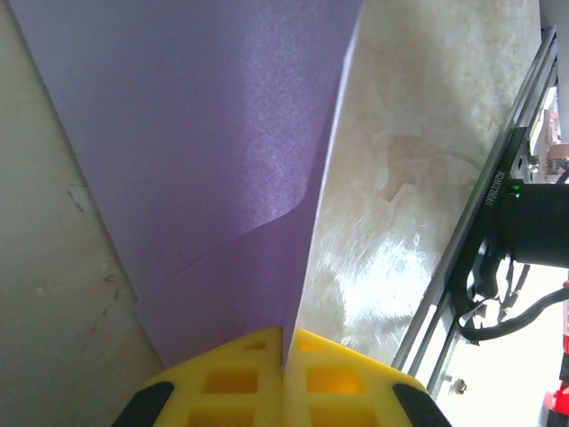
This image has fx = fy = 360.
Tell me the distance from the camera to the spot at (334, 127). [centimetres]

13.0 cm

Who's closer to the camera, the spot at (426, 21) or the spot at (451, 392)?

The spot at (426, 21)

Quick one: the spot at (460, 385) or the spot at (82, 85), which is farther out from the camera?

The spot at (460, 385)

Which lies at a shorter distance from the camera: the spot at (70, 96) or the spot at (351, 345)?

The spot at (70, 96)

